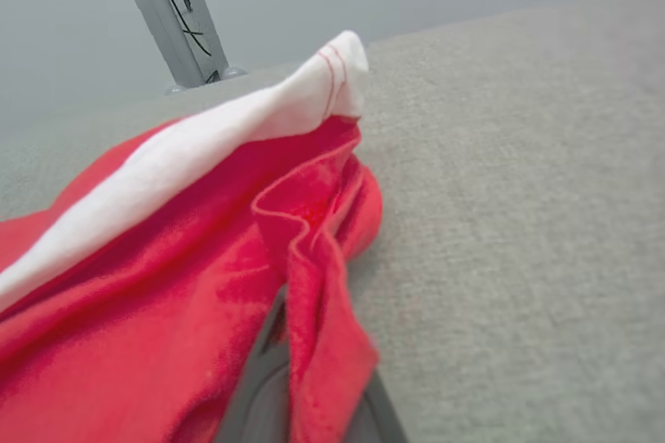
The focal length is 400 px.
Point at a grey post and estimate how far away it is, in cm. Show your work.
Pixel: (178, 24)
Opposite edges: (155, 41), (211, 18)
Span in the image = sqrt((211 - 155)^2 + (41 - 18)^2) = 61 px
True span ≈ 7.7 cm
Depth = focal length * true span / span in the image = 400 * 7.7 / 61 = 50.5 cm
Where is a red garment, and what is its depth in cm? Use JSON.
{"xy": [40, 375], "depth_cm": 11.1}
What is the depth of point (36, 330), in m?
0.112
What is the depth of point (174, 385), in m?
0.096
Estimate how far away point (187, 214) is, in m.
0.121
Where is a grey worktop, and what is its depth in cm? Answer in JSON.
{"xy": [610, 268], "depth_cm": 10.8}
